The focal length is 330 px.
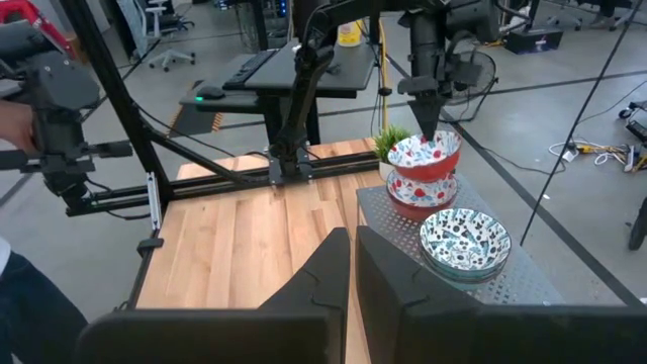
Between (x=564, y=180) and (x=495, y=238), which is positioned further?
(x=564, y=180)

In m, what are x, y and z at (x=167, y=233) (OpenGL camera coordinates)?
(-0.395, -0.126, -0.840)

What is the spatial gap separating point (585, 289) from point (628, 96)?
7.940 ft

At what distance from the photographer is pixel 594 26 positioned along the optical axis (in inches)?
174.62

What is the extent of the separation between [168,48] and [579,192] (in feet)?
17.196

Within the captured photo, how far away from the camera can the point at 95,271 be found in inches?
72.90

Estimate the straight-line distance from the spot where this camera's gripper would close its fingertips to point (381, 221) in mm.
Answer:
511

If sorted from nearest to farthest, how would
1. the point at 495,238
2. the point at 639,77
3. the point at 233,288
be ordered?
the point at 495,238, the point at 233,288, the point at 639,77

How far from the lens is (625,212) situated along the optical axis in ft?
6.231

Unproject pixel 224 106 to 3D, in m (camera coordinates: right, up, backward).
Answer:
(-0.381, 0.307, -1.300)

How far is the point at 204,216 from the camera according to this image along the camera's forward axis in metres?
0.878

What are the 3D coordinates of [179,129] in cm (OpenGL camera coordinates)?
(-133.7, 51.2, -309.2)

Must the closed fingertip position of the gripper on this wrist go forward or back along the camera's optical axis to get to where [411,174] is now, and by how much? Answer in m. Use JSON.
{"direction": "forward", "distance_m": 0.445}

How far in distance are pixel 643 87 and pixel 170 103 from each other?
15.263ft

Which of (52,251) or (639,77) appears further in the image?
(639,77)

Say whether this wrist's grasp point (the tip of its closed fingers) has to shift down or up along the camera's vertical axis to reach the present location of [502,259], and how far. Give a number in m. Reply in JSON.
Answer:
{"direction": "down", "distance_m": 0.080}

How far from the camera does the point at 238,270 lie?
2.405ft

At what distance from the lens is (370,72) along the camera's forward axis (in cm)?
123.3

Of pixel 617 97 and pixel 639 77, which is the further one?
pixel 639 77

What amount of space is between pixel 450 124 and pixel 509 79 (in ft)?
3.949

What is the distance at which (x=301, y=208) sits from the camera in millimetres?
876

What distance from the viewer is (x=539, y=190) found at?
208.9 cm

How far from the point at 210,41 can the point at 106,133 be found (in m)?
2.639

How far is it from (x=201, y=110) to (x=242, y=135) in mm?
1609

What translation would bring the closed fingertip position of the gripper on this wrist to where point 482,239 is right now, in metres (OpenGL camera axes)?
(0.230, -0.063, -0.376)

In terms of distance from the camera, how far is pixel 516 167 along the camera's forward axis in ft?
7.529

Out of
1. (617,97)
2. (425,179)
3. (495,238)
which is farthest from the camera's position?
(617,97)
